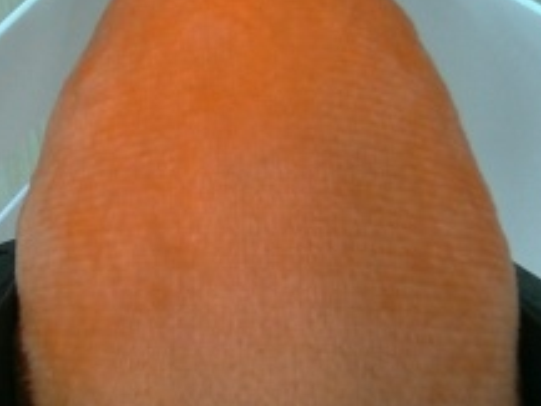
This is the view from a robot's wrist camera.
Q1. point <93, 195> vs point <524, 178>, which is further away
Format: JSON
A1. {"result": "point <524, 178>"}

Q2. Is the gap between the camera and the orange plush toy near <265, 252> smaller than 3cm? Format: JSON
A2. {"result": false}

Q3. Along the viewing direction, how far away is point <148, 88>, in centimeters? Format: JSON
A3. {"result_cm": 6.8}

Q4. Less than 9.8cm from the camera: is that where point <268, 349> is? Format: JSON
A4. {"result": true}

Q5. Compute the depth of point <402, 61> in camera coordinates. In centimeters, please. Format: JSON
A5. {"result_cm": 7.7}

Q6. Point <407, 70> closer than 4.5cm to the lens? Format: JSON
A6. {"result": false}

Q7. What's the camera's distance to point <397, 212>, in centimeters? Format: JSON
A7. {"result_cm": 6.9}

